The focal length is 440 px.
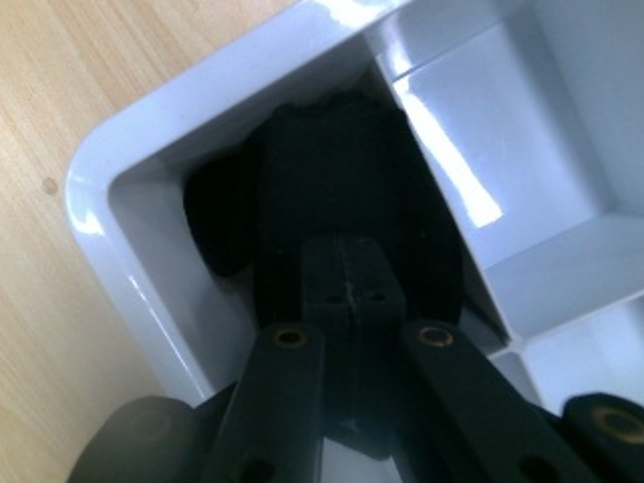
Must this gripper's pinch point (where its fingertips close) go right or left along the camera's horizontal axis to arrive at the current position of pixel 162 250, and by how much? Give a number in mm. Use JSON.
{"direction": "left", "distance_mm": 36}

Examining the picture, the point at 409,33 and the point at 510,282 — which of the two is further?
the point at 510,282

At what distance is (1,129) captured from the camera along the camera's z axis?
0.155 metres

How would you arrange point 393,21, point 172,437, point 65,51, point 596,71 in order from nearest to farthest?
point 172,437, point 393,21, point 596,71, point 65,51

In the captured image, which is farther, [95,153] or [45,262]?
[45,262]

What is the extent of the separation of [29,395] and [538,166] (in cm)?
21.6

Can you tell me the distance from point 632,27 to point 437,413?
10.5cm

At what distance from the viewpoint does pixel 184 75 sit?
7.2 centimetres

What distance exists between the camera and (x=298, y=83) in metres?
0.082

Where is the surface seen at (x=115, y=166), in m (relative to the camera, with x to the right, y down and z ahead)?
(-0.037, -0.013, 0.076)

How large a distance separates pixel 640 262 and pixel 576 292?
0.055ft

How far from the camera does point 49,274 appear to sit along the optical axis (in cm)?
16.6

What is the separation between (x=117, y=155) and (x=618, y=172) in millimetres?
144

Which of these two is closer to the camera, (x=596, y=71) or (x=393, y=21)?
(x=393, y=21)

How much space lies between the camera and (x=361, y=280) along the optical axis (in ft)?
0.269

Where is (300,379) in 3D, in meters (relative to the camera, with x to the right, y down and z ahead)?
(-0.003, 0.019, 0.060)

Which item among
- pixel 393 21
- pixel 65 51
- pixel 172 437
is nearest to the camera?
pixel 172 437

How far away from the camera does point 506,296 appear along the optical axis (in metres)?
0.130

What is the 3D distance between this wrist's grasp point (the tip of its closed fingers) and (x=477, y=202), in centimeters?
6.7

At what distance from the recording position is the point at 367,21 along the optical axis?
0.070 m

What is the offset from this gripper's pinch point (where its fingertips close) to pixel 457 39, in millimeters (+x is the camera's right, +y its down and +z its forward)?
(39, -69, 25)

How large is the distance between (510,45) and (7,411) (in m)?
0.239

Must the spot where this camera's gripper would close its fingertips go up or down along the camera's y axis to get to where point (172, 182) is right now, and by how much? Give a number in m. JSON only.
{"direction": "up", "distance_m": 0.021}

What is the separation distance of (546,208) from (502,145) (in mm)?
26

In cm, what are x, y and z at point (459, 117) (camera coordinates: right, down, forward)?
(4.5, -4.1, 14.7)

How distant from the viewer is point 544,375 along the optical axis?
0.538 ft

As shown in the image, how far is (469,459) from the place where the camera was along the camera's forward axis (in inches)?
1.98
